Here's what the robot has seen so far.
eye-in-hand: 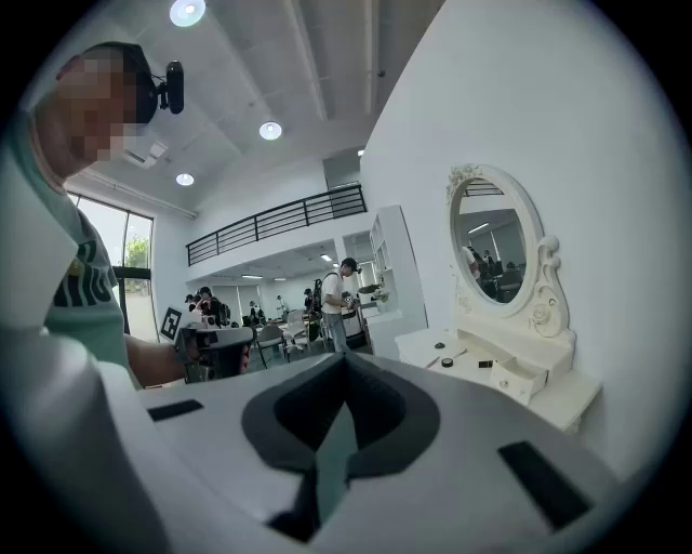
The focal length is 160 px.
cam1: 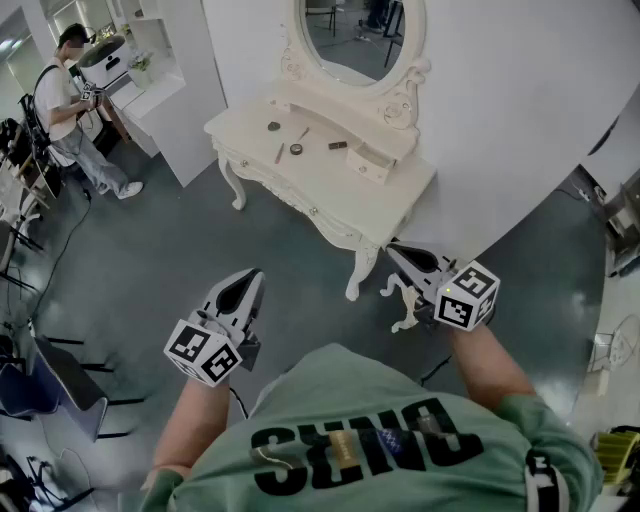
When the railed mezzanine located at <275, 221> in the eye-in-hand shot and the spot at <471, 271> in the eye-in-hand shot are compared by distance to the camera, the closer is the spot at <471, 271> in the eye-in-hand shot.
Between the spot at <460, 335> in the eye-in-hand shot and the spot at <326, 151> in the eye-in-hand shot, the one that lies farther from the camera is the spot at <326, 151> in the eye-in-hand shot.
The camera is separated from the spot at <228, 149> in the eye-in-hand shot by 333 centimetres.
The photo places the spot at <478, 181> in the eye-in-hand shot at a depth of 52 centimetres.
